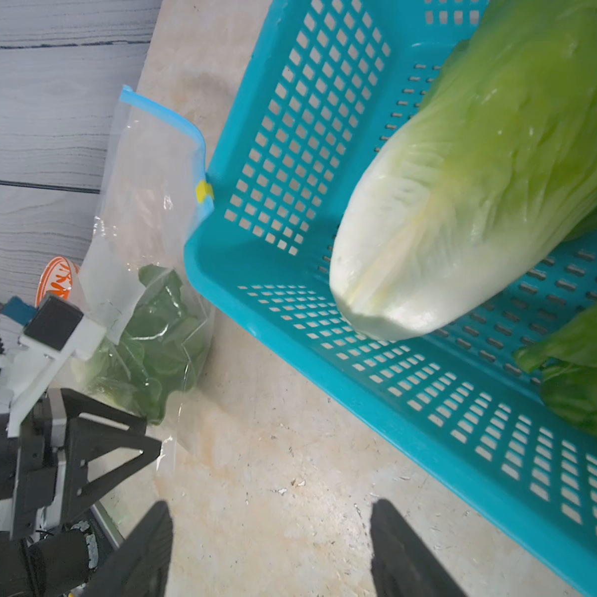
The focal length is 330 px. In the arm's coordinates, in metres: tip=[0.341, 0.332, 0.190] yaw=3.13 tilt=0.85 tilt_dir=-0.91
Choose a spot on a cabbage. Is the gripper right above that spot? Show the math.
Cabbage: pixel (580, 90)
Spot straight below the gripper: (418, 431)
Error right in the picture ~ 0.086 m
Error up in the picture ~ 0.130 m
Picture right, in the arm's axes = (cos(yaw), sin(yaw)) = (cos(3.13), sin(3.13)) = (-1.000, 0.012)
Picture up, in the arm's axes = (-sin(yaw), cos(yaw)) = (-0.012, -1.000)
Move = error right * picture right + error up * picture up = 0.086 * (-1.000, 0.012) + 0.130 * (-0.012, -1.000) = (-0.088, -0.129) m
Target = tip + move = (0.341, 0.332) + (-0.088, -0.129) = (0.253, 0.203) m
Distance to move = sqrt((-0.088)**2 + (-0.129)**2) = 0.156 m
Lined up (within 0.02 m)? 0.156 >= 0.02, so no
